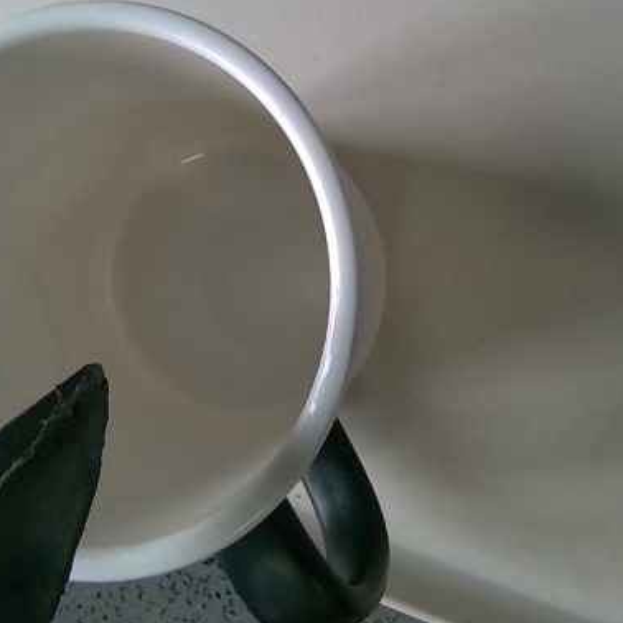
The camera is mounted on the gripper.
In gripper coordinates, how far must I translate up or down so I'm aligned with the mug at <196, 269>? down: 1.3 in
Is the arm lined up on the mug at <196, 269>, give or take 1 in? nope
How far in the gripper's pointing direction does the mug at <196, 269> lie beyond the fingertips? 3.4 in
